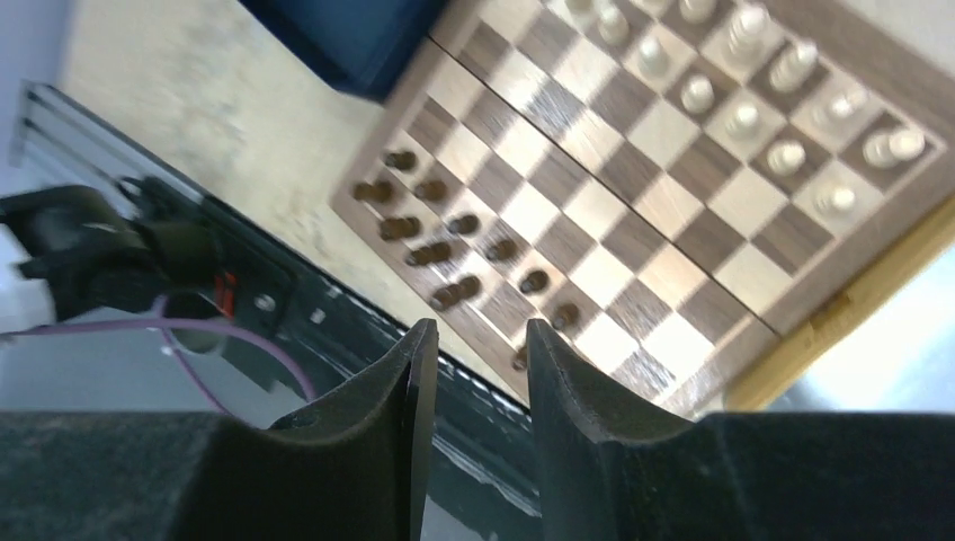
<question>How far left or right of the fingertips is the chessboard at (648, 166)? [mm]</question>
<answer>Estimate: 97 mm to the right.</answer>
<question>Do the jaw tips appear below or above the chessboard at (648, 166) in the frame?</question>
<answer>The jaw tips appear below the chessboard at (648, 166) in the frame.</answer>
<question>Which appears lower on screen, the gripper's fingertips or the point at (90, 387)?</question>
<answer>The point at (90, 387) is lower in the photo.</answer>
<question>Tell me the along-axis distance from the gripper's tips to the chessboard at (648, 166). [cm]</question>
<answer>Close to 15.0 cm.</answer>
